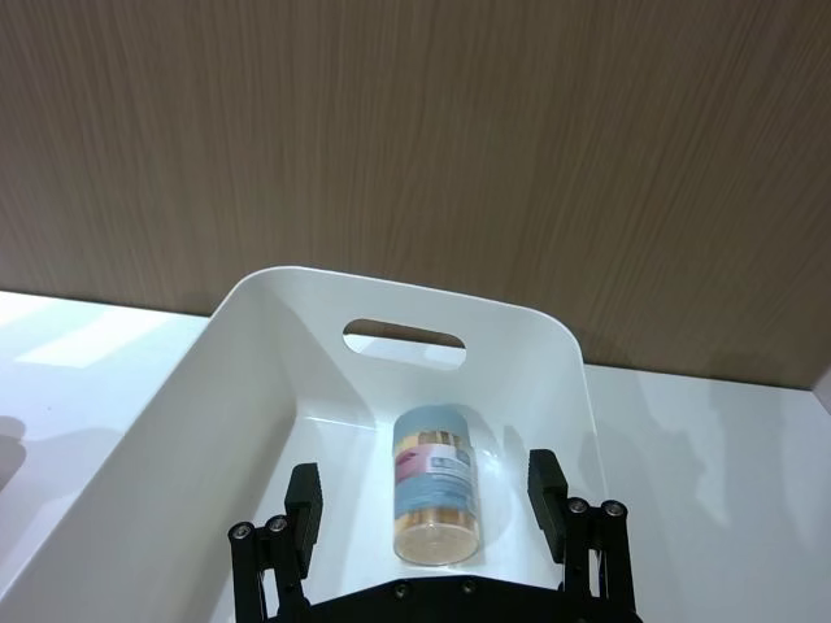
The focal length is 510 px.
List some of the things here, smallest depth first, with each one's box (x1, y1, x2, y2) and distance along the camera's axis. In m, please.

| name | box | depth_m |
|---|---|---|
| clear plastic jar | [393, 406, 479, 565] | 0.281 |
| white plastic bin | [0, 267, 606, 623] | 0.340 |

